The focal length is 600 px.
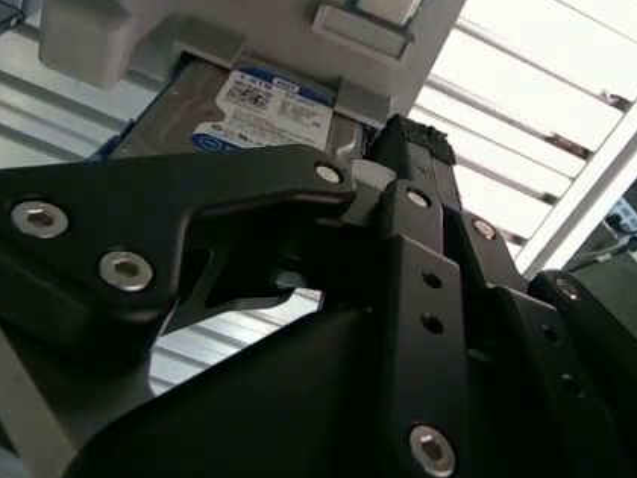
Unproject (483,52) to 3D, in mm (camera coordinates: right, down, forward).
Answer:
(99, -112, 347)

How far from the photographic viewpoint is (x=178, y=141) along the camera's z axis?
0.861 feet

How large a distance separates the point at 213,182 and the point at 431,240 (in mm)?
42

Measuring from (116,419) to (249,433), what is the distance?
14mm

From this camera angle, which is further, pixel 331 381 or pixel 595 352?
pixel 595 352

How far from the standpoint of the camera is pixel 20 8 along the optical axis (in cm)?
35.7

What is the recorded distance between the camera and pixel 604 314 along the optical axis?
4.60 inches

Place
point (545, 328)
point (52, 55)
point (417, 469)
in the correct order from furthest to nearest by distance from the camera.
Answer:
point (52, 55), point (545, 328), point (417, 469)

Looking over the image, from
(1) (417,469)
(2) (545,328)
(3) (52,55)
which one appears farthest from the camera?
(3) (52,55)

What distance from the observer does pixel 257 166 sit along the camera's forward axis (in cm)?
10.9

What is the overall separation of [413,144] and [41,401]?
109mm

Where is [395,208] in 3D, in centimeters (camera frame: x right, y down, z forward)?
(1.5, -0.6, 11.6)

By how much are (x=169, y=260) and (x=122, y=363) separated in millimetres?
14

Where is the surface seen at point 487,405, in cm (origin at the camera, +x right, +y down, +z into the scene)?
(2.5, 2.4, 8.8)

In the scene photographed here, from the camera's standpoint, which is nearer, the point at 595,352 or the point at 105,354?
the point at 105,354

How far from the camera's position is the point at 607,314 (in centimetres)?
11.7

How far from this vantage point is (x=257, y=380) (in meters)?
0.076

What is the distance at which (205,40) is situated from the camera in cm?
33.3

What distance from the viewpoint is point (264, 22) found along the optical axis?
13.58 inches

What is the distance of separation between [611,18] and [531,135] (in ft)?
0.282

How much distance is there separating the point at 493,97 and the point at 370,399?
0.326 m

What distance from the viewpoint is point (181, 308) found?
100 mm

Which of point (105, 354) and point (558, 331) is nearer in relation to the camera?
point (105, 354)
